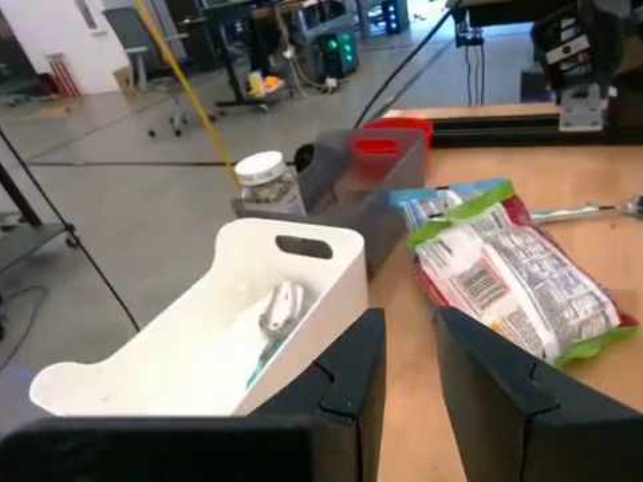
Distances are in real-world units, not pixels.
From the point at (568,240) to the point at (66,213) it is 349 centimeters.
The photo places the point at (12,110) at a depth of 588 centimeters.
The point at (66,213) sits 323 centimeters from the camera.
Out of the point at (362,44) and the point at (529,209), closest to the camera is the point at (529,209).
Judging by eye, the point at (568,240) is 38 centimeters from the camera.
The point at (6,210) has a depth from the camera of 326 centimeters.
